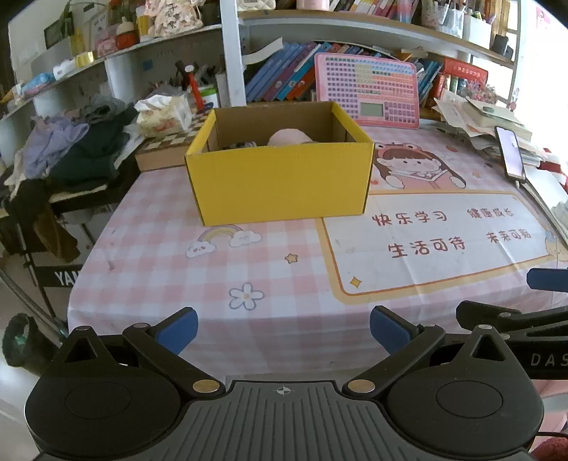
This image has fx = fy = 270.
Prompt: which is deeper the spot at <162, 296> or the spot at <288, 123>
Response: spot at <288, 123>

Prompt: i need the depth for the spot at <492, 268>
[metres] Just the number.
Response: 0.300

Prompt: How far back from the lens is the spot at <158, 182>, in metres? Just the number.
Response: 0.486

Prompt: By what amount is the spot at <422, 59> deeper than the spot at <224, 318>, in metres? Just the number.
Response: 0.366

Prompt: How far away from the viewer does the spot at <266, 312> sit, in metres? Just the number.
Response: 0.278

